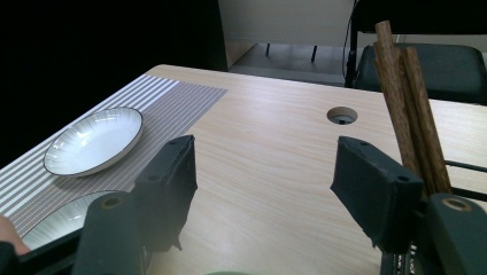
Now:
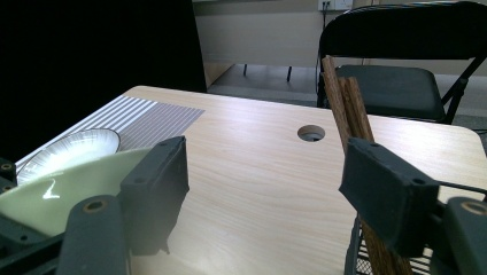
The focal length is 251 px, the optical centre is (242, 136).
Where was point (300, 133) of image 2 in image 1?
[329, 115]
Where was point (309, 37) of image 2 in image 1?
[338, 13]
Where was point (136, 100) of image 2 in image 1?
[158, 79]
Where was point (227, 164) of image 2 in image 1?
[252, 146]
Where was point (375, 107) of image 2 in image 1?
hidden
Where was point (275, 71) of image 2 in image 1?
[298, 51]
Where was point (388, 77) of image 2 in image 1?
[427, 56]
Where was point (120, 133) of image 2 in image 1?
[142, 112]
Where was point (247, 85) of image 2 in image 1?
[269, 65]
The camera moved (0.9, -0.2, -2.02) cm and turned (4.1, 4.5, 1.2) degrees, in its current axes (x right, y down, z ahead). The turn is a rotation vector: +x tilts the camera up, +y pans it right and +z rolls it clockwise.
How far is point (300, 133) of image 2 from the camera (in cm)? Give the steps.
Same point in image 1: (329, 115)
Lens distortion: small
Without the rotation = (329, 115) rotated by (-4.1, -4.5, -1.2) degrees = (307, 132)
Disparity in x = 307 - 300 = 7 px, too small to triangulate
Depth: about 47.2 cm
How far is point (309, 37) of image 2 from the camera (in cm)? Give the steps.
Same point in image 1: (338, 13)
Lens distortion: small
Without the rotation = (338, 13) rotated by (-4.1, -4.5, -1.2) degrees = (311, 36)
Disparity in x = 311 - 309 = 2 px, too small to triangulate
Depth: about 147.1 cm
